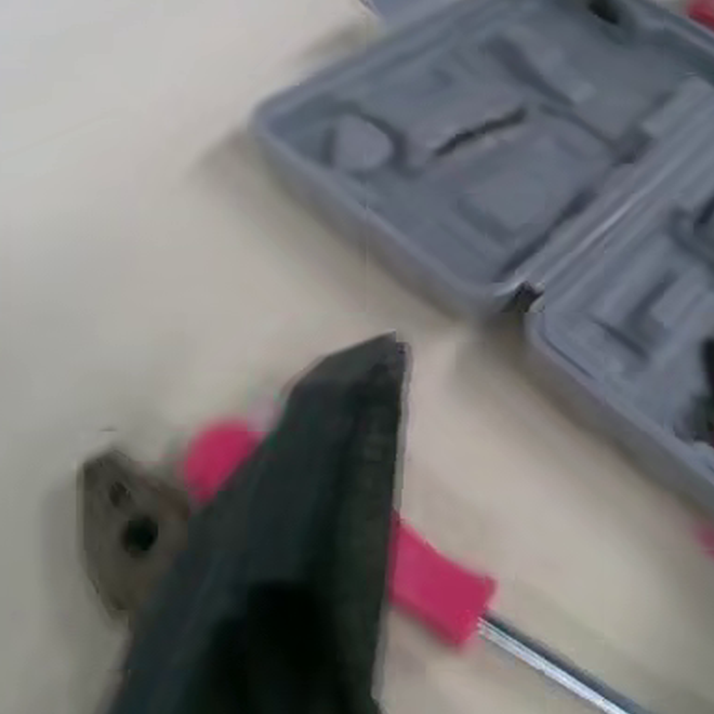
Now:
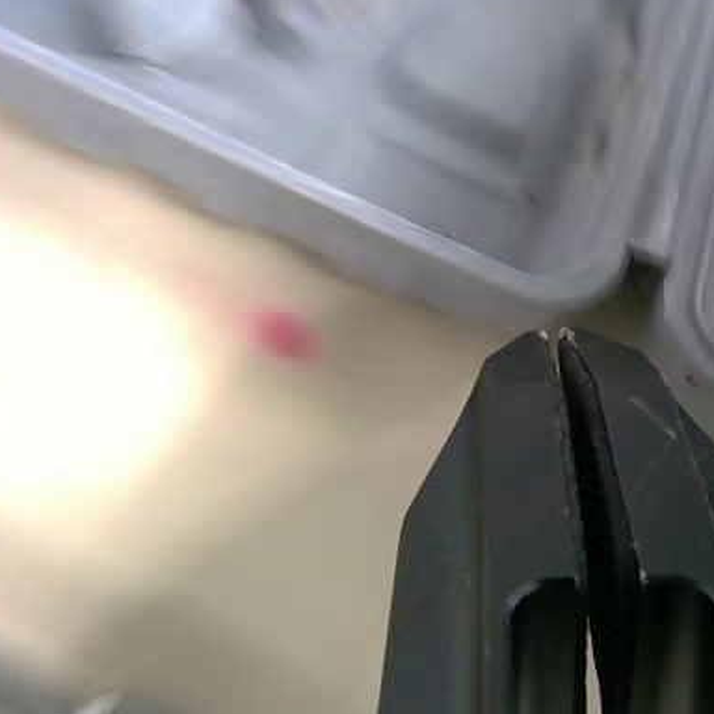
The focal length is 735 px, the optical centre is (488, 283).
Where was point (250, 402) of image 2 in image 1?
[556, 512]
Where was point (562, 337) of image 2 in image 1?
on the gripper
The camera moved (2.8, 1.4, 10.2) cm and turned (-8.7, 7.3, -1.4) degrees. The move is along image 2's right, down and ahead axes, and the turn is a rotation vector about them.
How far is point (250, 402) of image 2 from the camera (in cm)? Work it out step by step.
In image 1: (556, 512)
Lens distortion: small
With the camera's turn undone = (556, 512) rotated by (8.7, -7.3, 1.4) degrees = (457, 394)
Disparity in x = 457 - 250 = 207 px
Pixels from centre = 457 - 488 = -31 px
Depth = (focal length * move right - pixels from centre * move ahead) / disparity = (735 * 2.8 - (-31) * 10.2) / 207 = (2058 - (-316.2)) / 207 = 2374.2 / 207 = 11.5 cm
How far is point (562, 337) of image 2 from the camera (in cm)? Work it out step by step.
In image 1: it moves with the camera, so can't triangulate
Estimated depth ~ 8.9 cm
